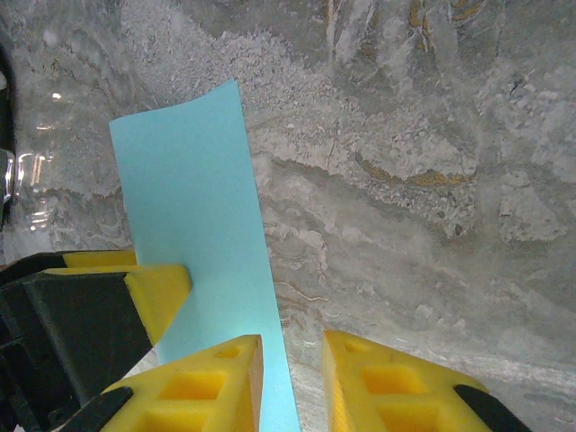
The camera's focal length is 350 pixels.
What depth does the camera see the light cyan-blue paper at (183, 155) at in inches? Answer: About 7.7 in
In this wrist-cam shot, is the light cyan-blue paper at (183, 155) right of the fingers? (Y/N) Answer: N
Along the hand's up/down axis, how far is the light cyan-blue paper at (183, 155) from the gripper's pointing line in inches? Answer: Up by 0.8 in
